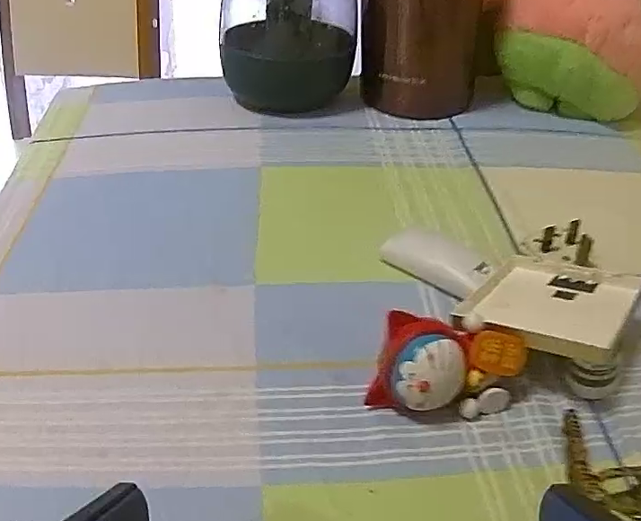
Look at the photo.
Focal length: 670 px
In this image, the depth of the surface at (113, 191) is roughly 50.2 cm.
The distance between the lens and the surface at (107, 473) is 29.5 cm.
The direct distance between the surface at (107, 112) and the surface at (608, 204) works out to 46.2 cm.
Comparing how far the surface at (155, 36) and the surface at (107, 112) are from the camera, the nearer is the surface at (107, 112).
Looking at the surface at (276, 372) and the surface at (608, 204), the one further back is the surface at (608, 204).
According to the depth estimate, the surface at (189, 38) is 143.4 cm from the camera.
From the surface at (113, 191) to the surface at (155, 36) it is 80.3 cm.
